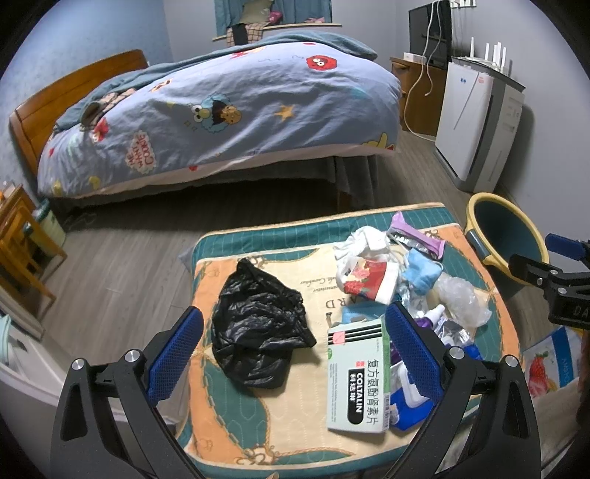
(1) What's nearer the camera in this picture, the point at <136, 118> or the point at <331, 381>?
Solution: The point at <331, 381>.
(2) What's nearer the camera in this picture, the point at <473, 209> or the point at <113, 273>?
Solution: The point at <473, 209>.
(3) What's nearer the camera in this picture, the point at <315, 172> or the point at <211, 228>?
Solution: The point at <315, 172>.
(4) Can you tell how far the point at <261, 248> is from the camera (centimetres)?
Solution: About 38.5 cm.
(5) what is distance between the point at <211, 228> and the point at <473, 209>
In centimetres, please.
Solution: About 78.2 cm.
